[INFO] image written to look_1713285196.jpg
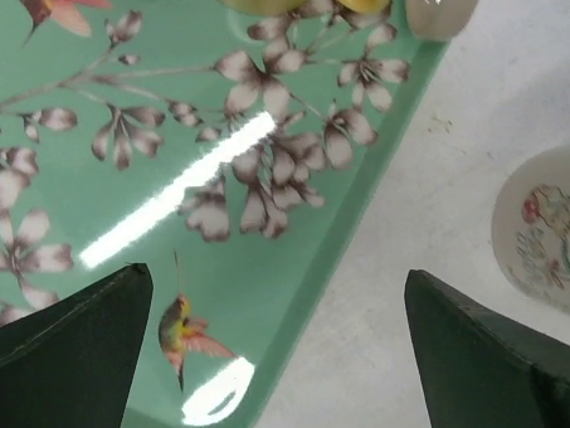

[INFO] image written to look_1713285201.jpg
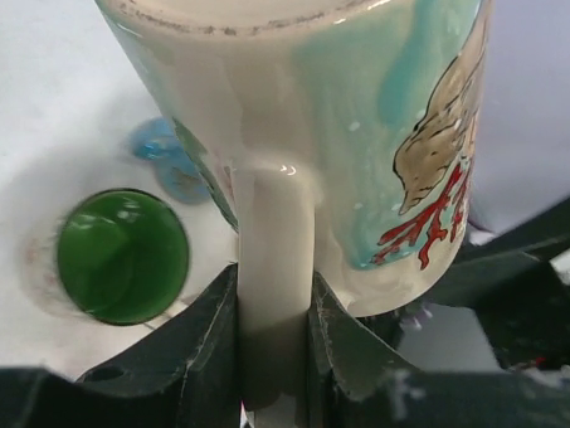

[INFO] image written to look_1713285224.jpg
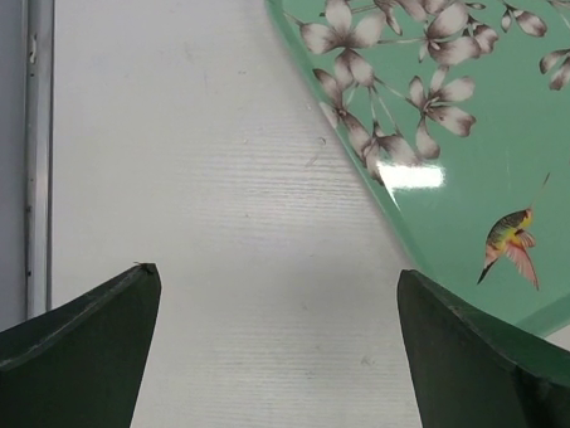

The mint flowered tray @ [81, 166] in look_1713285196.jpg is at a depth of 28.2 cm.
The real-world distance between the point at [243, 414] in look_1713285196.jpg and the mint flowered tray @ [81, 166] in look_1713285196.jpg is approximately 17.4 cm.
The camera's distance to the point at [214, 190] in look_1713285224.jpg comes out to 34.6 cm.
